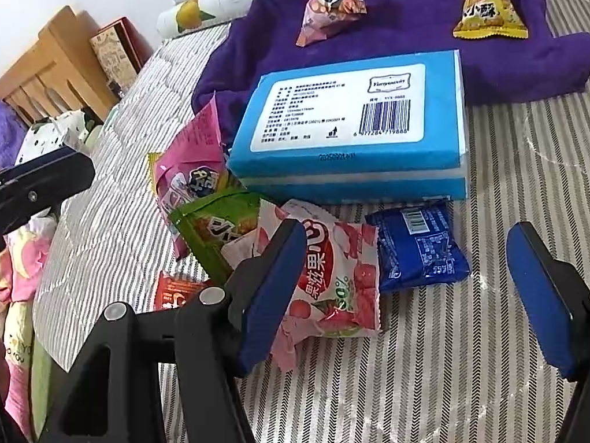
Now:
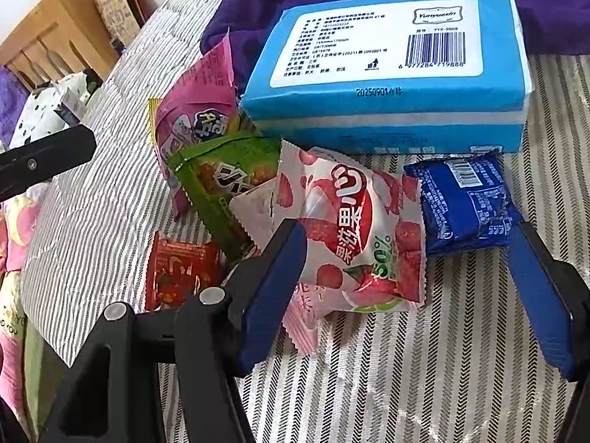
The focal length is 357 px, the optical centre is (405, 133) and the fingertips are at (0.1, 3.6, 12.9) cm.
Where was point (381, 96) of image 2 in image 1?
[340, 160]
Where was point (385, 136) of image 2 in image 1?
[348, 190]
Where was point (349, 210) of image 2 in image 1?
[315, 256]
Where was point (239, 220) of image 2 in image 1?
[230, 263]
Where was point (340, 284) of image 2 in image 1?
[309, 316]
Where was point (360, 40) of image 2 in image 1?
[323, 109]
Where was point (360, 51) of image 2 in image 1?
[323, 120]
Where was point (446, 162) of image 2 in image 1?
[401, 211]
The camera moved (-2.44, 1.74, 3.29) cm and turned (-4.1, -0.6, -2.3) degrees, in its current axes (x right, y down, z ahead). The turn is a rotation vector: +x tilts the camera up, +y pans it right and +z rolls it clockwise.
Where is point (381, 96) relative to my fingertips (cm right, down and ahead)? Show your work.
Match in image 1: (340, 160)
Lens distortion: small
Corrected for the turn = (340, 160) rotated by (4.1, 0.6, 2.3) degrees = (344, 132)
Disparity in x = 344 - 381 = -37 px
Pixels from centre = 344 - 405 = -61 px
Depth = (focal length * move right - pixels from centre * move ahead) / disparity = (357 * (-2.44) - (-61) * 3.29) / (-37) = (-871.08 - (-200.69)) / (-37) = -670.39 / (-37) = 18.1 cm
Right of the camera = (x - centre x) * depth / focal length = (381 - 405) * 18.1 / 357 = -1.2 cm
Down from the camera = (y - centre y) * depth / focal length = (96 - 133) * 18.1 / 357 = -1.9 cm
Offset = (right, down, depth) - fingertips = (-1.2, -1.9, 18.1) - (0.1, 3.6, 12.9) = (-1.3, -5.5, 5.2) cm
Would closing now pinch that exact spot? no
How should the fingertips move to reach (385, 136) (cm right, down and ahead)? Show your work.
Match in image 1: (348, 190)
Lens distortion: small
Corrected for the turn = (348, 190) rotated by (4.1, 0.6, 2.3) degrees = (351, 162)
Disparity in x = 351 - 385 = -34 px
Pixels from centre = 351 - 405 = -54 px
Depth = (focal length * move right - pixels from centre * move ahead) / disparity = (357 * (-2.44) - (-54) * 3.29) / (-34) = (-871.08 - (-177.66)) / (-34) = -693.42 / (-34) = 20.4 cm
Right of the camera = (x - centre x) * depth / focal length = (385 - 405) * 20.4 / 357 = -1.1 cm
Down from the camera = (y - centre y) * depth / focal length = (136 - 133) * 20.4 / 357 = 0.2 cm
Offset = (right, down, depth) - fingertips = (-1.1, 0.2, 20.4) - (0.1, 3.6, 12.9) = (-1.2, -3.4, 7.5) cm
Would closing now pinch that exact spot? no
